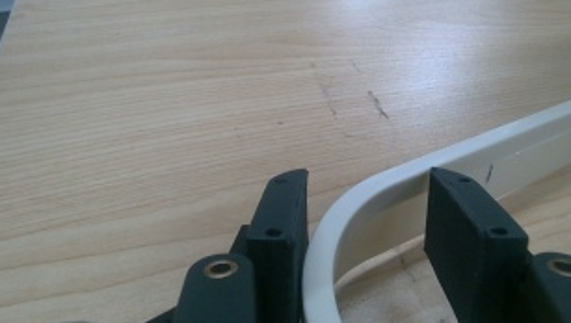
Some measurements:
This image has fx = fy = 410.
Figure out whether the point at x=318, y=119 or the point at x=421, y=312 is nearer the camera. Should be the point at x=421, y=312.
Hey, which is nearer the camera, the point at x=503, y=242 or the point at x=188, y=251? That would be the point at x=503, y=242.
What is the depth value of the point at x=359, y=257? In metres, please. Somewhere near 0.113 m.
